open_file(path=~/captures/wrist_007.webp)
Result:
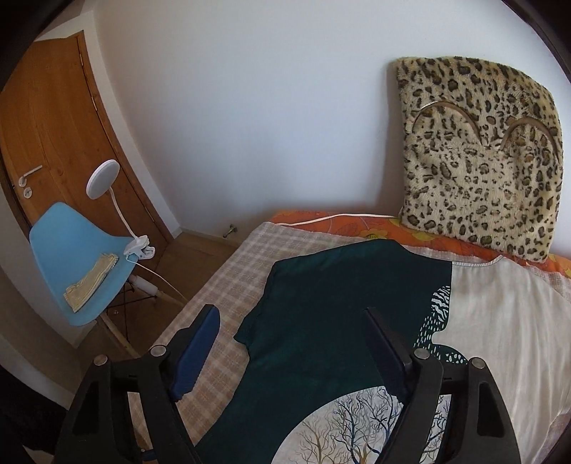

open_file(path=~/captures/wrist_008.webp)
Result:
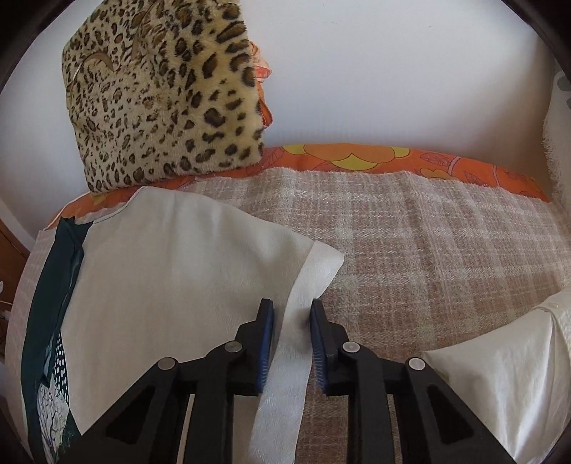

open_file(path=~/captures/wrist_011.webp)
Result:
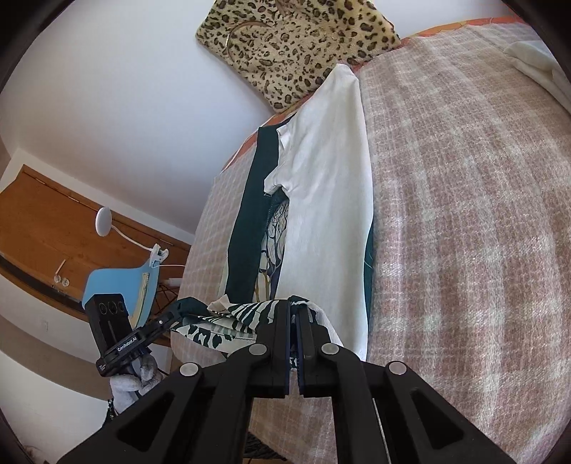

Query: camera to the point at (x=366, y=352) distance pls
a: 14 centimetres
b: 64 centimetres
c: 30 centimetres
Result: a
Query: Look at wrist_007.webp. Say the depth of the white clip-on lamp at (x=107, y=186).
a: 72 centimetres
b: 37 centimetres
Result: b
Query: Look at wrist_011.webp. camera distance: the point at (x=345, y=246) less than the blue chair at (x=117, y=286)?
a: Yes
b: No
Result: a
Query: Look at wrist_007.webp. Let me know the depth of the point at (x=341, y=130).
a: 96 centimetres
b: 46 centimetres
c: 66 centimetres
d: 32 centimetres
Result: b
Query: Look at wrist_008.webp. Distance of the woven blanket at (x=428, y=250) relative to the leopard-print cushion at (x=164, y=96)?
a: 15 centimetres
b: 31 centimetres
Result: b
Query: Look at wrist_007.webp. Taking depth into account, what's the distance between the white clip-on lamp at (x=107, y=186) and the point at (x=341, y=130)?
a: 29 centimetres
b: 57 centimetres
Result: b
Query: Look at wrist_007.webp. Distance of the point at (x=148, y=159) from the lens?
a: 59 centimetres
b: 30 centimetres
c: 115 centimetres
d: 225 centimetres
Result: c
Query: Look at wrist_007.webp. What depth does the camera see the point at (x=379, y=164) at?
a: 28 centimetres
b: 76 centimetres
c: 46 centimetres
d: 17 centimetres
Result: c
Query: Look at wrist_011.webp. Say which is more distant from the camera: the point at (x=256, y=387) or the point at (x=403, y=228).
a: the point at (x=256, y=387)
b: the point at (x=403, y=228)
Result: b
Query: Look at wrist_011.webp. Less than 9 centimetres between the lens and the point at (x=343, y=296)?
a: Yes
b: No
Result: b
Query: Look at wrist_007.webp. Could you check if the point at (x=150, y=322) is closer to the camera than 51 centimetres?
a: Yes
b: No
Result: b
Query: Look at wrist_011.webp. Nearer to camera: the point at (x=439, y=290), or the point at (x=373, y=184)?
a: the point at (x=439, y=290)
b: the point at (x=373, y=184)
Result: a
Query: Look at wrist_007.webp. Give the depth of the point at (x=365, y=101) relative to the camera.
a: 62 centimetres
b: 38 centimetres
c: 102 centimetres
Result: b
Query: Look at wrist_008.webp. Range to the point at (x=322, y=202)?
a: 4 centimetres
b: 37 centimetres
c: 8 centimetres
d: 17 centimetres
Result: d
